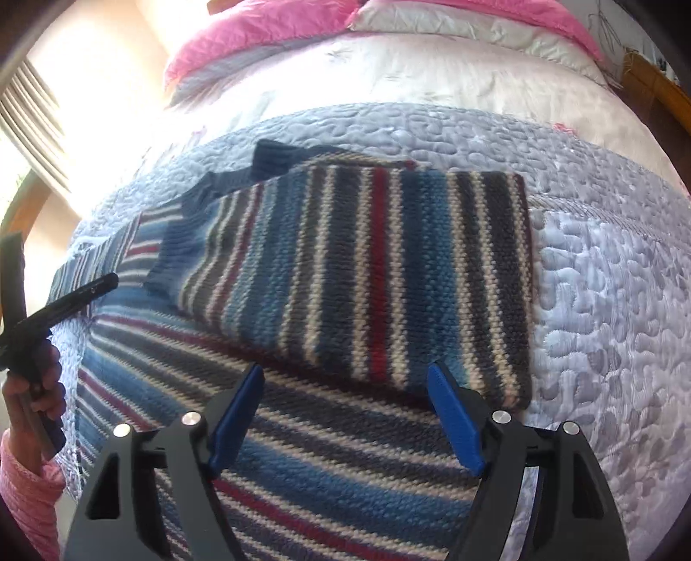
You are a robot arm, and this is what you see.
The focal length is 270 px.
the surface at [416, 153] z-depth: 22 cm
the surface at [534, 261] distance to camera: 16 cm
the surface at [437, 124] camera distance: 23 cm
d(the surface at [202, 262], the surface at [130, 350]): 14 cm
est. distance the surface at [437, 124] to the surface at [534, 261]: 18 cm
est. distance the surface at [324, 418] to the surface at [416, 153]: 23 cm
